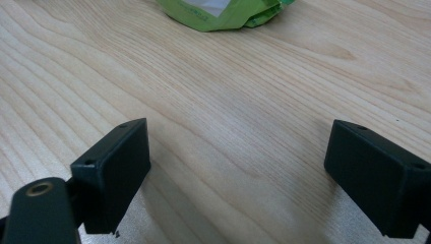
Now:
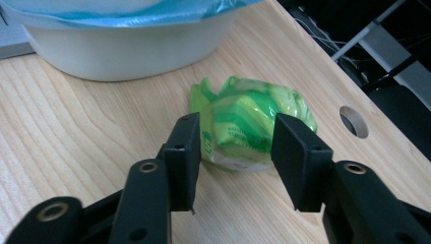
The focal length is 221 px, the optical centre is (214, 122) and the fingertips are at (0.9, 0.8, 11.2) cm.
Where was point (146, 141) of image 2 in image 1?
[101, 28]
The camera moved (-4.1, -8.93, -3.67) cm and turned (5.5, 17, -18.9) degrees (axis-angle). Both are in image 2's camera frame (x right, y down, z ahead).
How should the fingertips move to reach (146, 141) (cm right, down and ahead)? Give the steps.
Match in image 1: (101, 28)
Lens distortion: small
Corrected for the turn = (101, 28) rotated by (-5.5, -17, 18.9) degrees = (53, -11)
Disparity in y = -11 - 141 = -152 px
Pixels from centre = -11 - 122 = -133 px
Depth = (focal length · move down - pixels from centre · move ahead) / disparity = (221 · (-8.93) - (-133) · (-3.67)) / (-152) = (-1973.53 - 488.11) / (-152) = -2461.64 / (-152) = 16.2 cm
Right of the camera = (x - centre x) · depth / focal length = (146 - 214) · 16.2 / 221 = -5.0 cm
Down from the camera = (y - centre y) · depth / focal length = (141 - 122) · 16.2 / 221 = 1.4 cm
From the fingertips = (right, down, depth) - fingertips = (-5.0, 1.4, 16.2) - (0.9, 0.8, 11.2) = (-5.9, 0.6, 5.0) cm
Is that point where the fingertips would close? no
